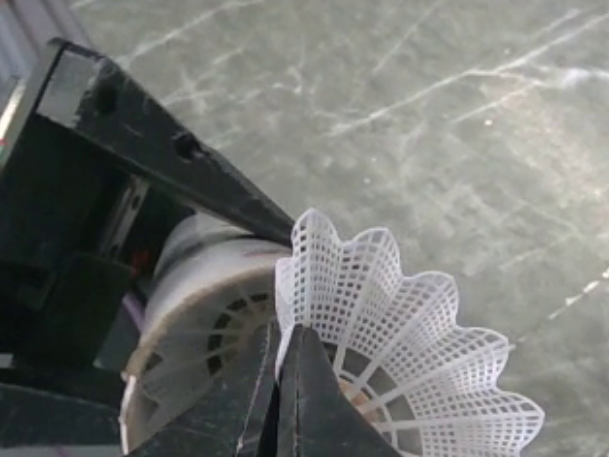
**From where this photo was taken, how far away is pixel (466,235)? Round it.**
49 centimeters

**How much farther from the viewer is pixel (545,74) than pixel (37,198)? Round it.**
28 centimeters

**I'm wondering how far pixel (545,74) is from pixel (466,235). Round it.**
12 centimeters

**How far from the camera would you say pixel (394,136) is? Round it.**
53 centimeters

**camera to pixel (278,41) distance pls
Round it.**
59 centimeters

